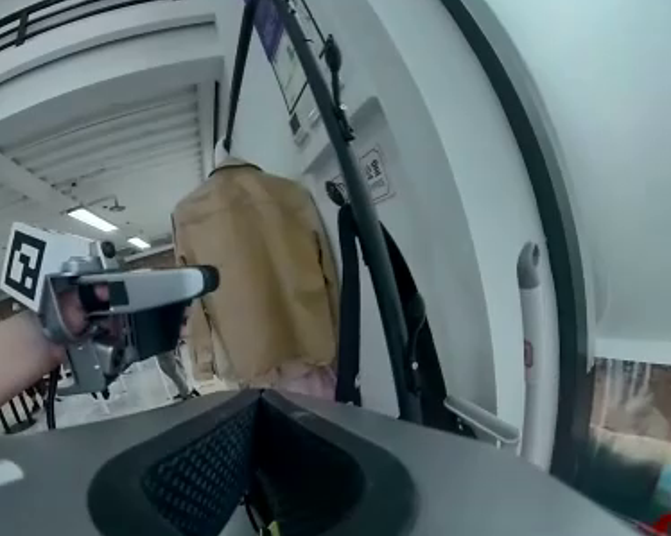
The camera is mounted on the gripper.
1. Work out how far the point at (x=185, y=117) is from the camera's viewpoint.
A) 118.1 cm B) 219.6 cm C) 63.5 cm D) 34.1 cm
B
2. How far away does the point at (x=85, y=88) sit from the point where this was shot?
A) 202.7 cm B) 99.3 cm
B
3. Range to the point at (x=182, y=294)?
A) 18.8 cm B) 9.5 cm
A
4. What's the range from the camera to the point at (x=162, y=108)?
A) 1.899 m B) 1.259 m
A
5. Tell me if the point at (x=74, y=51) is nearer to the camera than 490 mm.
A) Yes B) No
B
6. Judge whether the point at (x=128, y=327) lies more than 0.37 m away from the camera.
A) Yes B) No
B
